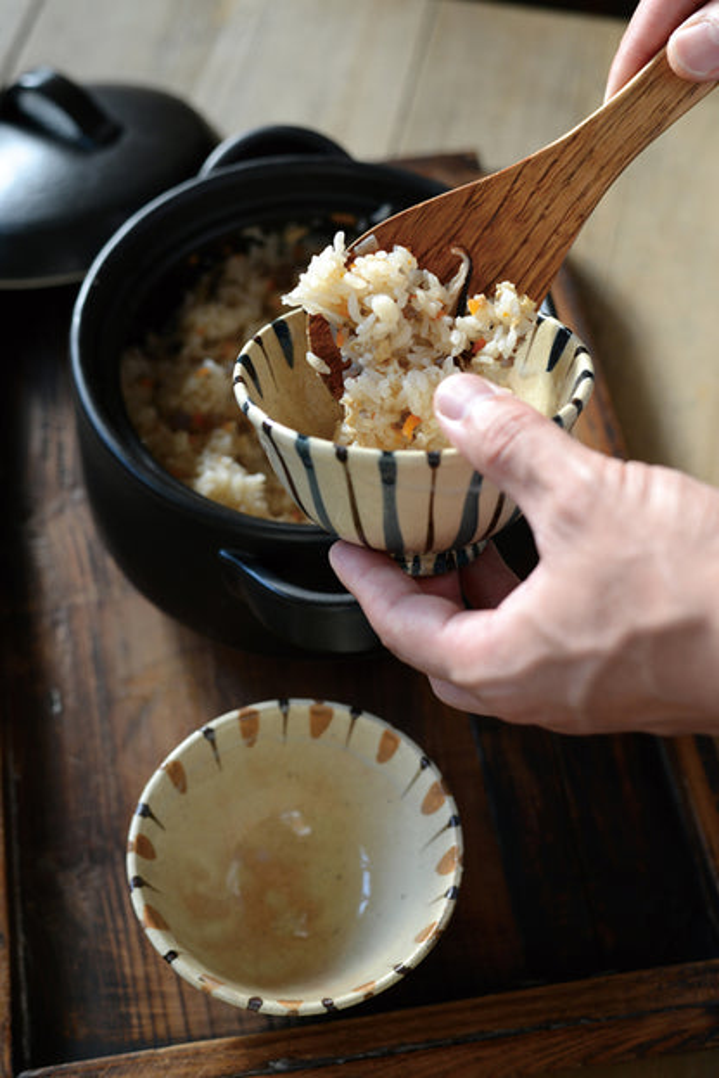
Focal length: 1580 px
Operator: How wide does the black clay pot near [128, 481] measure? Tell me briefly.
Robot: Approximately 19.3 centimetres.
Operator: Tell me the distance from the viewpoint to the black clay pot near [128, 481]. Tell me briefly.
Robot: Looks like 60.5 centimetres.
